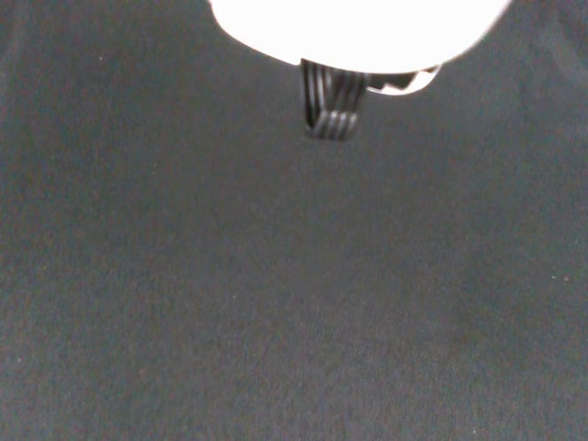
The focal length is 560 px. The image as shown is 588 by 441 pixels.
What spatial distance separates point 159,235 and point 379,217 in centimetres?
10.2

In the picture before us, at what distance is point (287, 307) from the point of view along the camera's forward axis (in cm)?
25.6

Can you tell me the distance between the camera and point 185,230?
0.849ft

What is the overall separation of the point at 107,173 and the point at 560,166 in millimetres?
205

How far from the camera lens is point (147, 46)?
26.1 centimetres

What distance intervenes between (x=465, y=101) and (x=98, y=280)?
0.186m

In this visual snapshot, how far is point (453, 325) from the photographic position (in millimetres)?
251

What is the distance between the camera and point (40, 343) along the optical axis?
0.261 meters

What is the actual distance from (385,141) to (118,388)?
0.544 ft

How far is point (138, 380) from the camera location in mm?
259

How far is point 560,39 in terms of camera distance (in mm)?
251

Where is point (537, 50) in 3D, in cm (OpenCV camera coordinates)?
(10.7, -7.6, 25.1)

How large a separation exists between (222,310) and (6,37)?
16.3 cm

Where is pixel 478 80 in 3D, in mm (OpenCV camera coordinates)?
(81, -63, 253)

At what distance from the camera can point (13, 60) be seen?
10.41 inches

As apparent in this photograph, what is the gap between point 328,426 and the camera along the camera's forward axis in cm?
25.3

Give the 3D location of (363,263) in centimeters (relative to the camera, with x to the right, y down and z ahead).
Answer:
(3.0, 1.9, 25.4)

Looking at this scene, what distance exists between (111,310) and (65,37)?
12.8 centimetres
